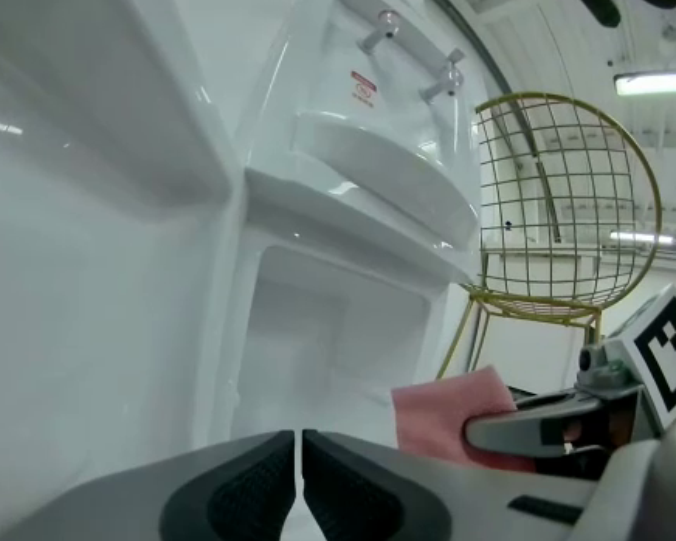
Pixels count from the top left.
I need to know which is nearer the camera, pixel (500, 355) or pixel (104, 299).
pixel (104, 299)

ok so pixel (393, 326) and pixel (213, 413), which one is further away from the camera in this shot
pixel (393, 326)

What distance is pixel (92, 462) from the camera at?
4.4 centimeters

